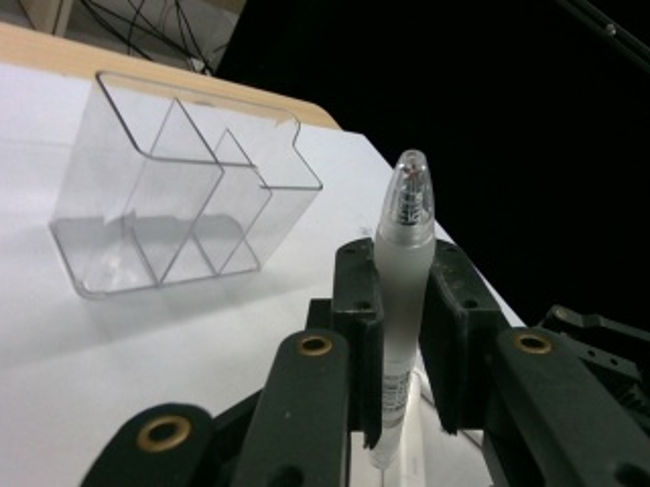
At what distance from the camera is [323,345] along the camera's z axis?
0.234 feet

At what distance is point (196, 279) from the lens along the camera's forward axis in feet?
0.965

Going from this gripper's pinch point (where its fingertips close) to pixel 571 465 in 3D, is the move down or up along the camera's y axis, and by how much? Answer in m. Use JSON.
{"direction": "down", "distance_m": 0.017}

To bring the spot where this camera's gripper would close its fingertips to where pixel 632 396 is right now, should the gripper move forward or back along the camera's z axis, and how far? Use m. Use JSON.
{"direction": "forward", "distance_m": 0.068}

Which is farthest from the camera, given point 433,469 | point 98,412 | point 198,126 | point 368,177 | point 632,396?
point 368,177

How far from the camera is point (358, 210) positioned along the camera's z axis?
486 mm

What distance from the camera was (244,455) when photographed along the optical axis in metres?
0.050

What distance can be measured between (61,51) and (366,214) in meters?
0.331

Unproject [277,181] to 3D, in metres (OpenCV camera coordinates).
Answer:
(-0.032, -0.042, 0.304)

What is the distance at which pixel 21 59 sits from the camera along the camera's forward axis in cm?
38.6

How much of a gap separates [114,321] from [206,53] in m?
1.958

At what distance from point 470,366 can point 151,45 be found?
7.303 feet

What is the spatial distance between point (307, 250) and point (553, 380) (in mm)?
329

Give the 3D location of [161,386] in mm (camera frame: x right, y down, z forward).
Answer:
(-84, 74, 235)

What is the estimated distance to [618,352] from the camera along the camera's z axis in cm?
19.7

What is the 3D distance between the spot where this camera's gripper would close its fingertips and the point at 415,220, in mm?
27

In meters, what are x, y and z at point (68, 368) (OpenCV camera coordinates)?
(-0.121, 0.059, 0.217)

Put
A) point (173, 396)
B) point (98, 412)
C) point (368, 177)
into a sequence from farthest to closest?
point (368, 177) > point (173, 396) > point (98, 412)

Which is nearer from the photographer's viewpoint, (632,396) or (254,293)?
(632,396)

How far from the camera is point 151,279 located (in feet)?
0.869

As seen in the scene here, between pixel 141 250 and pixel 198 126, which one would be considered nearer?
pixel 141 250

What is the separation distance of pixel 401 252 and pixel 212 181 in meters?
0.153

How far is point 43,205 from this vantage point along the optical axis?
27.2 centimetres

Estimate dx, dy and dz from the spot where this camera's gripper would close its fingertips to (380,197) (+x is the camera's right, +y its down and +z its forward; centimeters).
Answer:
(5.1, -6.4, 42.9)

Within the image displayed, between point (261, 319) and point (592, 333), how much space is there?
19.9cm

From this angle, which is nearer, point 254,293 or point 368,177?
point 254,293

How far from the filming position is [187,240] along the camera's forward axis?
253 mm
